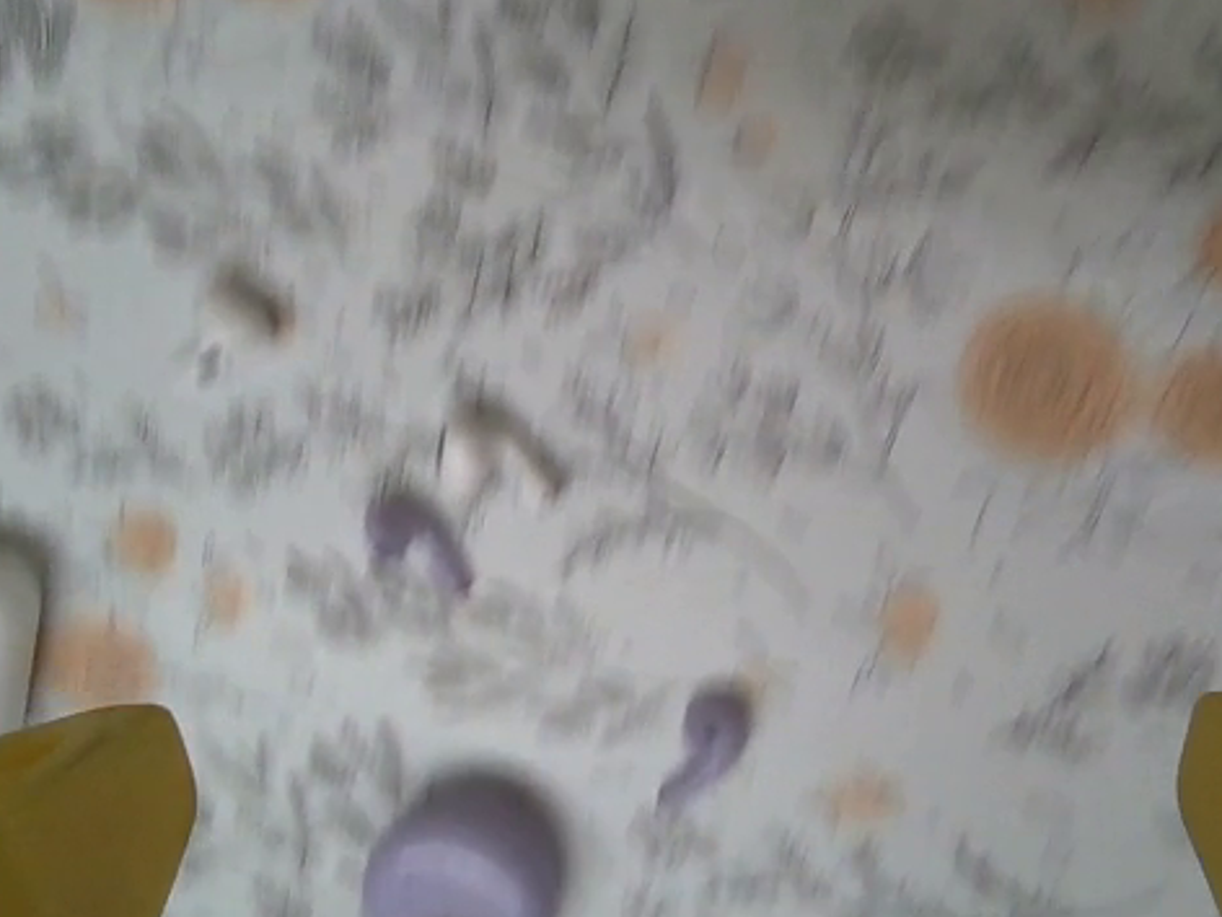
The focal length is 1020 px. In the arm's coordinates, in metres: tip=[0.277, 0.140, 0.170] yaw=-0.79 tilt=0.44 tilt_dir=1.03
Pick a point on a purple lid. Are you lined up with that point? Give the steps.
Purple lid: at (462, 892)
Going straight down, the gripper lands at: (751, 497)
Gap right in the picture: about -0.071 m
Gap up in the picture: about -0.096 m
Picture right, in the arm's axes = (cos(yaw), sin(yaw)) = (cos(-0.79), sin(-0.79)) = (0.704, -0.710)
Picture up, in the arm's axes = (-sin(yaw), cos(yaw)) = (0.710, 0.704)
Move = gap right * picture right + gap up * picture up = -0.071 * (0.704, -0.710) + (-0.096) * (0.710, 0.704) = (-0.118, -0.017) m
Target = tip + move = (0.277, 0.140) + (-0.118, -0.017) = (0.159, 0.123) m
Distance to move = sqrt((-0.118)^2 + (-0.017)^2) = 0.119 m
Lined up (within 0.02 m)? 0.119 >= 0.02, so no
